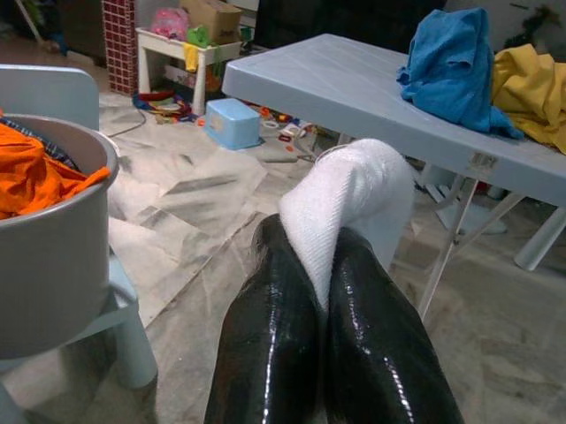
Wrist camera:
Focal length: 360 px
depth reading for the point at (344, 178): 8.2 centimeters
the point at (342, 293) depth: 6.3 centimeters
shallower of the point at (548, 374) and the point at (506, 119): the point at (506, 119)
